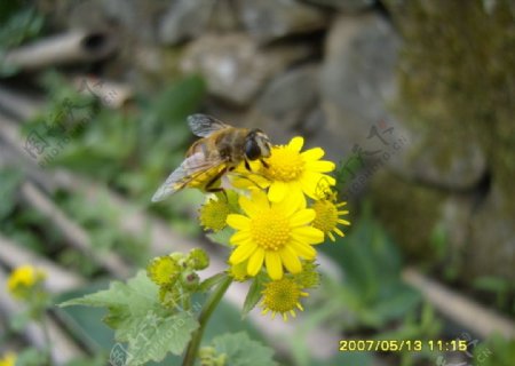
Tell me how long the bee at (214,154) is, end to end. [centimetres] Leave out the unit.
1.8
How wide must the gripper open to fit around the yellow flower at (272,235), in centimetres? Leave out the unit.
1.2
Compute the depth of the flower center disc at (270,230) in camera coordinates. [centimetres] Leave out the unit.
12.5
